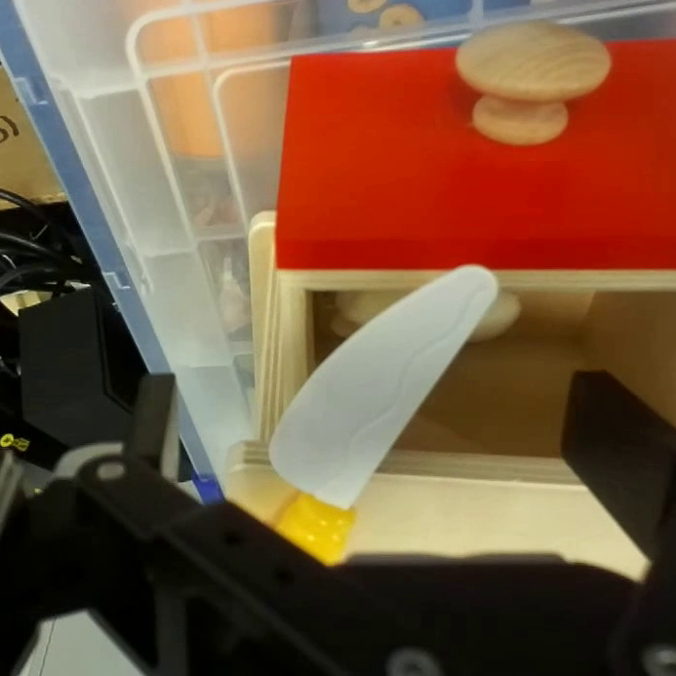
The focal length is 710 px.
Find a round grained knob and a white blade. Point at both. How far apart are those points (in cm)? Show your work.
Round grained knob: pixel (532, 62), depth ≈ 15.5 cm
White blade: pixel (362, 394), depth ≈ 15.6 cm
Difference across the image ≈ 8.1 cm
Depth difference = 15.6 - 15.5 = 0.1 cm
Straight-line distance = √(difference across the image² + depth difference²) = √(8.1² + 0.1²) = 8.1 cm
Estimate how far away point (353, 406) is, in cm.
15.8
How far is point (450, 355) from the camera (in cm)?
14.8
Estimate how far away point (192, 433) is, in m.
0.39
